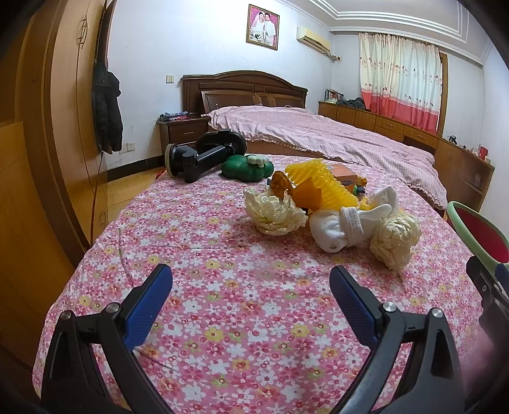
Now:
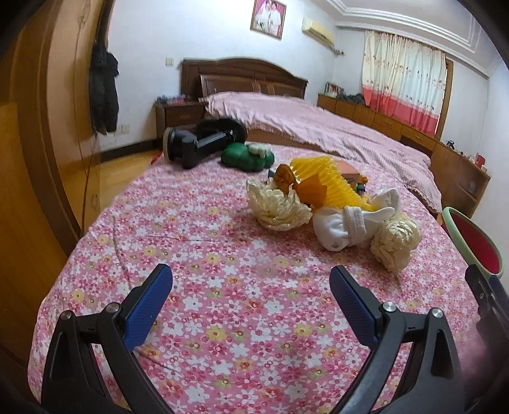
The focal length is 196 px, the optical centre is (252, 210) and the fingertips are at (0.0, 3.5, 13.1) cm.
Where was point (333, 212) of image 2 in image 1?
[329, 214]
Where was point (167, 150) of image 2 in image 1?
[169, 165]
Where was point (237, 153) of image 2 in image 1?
[236, 165]
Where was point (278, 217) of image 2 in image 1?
[275, 223]
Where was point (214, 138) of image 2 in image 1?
[214, 151]
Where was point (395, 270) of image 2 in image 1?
[396, 268]
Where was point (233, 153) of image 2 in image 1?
[233, 165]
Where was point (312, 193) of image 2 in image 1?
[307, 197]
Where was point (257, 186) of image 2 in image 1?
[252, 193]
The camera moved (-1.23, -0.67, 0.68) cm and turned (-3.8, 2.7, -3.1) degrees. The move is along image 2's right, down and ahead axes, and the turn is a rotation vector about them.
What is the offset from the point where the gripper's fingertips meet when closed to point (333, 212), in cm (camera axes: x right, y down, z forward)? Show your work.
Match in image 1: (329, 214)
Lens distortion: too large to triangulate
Depth by eye: about 18.8 cm
Right of the camera: about 8.3 cm
Down from the camera: about 0.2 cm
Offset = (right, down, depth) - fingertips = (8.3, 0.2, 18.8) - (0.0, 3.5, 13.1) = (8.3, -3.3, 5.7) cm
Between the fingers? no
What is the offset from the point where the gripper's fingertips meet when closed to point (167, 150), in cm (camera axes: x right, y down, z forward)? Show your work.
Match in image 1: (169, 165)
Lens distortion: too large to triangulate
Depth by eye: about 30.0 cm
Right of the camera: about -14.3 cm
Down from the camera: about -10.2 cm
Offset = (right, down, depth) - fingertips = (-14.3, -10.2, 30.0) - (0.0, 3.5, 13.1) = (-14.3, -13.7, 16.9) cm
Between the fingers? no
